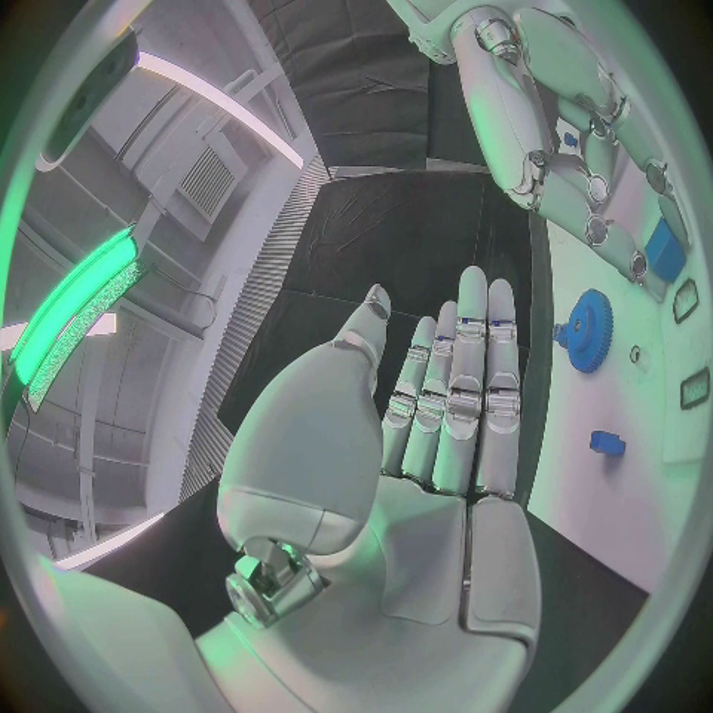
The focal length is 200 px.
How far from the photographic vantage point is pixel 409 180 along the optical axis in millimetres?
979

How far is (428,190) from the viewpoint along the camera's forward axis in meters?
0.908

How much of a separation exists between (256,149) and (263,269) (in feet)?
5.874

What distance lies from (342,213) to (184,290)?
2142 mm

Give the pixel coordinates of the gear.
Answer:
(588, 329)

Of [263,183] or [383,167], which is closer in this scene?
[383,167]

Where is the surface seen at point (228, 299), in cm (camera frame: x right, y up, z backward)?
(-114.8, 41.3, -149.6)

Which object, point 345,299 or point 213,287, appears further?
point 213,287

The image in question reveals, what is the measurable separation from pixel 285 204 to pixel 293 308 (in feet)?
3.302

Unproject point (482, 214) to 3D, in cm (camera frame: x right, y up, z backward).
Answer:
(56.8, 54.0, -74.9)

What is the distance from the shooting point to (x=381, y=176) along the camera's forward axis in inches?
41.98

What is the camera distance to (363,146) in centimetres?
102.3

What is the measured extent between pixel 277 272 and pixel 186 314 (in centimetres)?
140.8

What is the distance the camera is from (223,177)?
64.11 inches

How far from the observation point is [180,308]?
1.786 meters

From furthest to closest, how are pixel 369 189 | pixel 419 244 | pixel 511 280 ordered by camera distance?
pixel 369 189
pixel 419 244
pixel 511 280

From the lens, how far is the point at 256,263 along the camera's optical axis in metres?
1.446

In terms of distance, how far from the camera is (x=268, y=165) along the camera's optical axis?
1945 millimetres
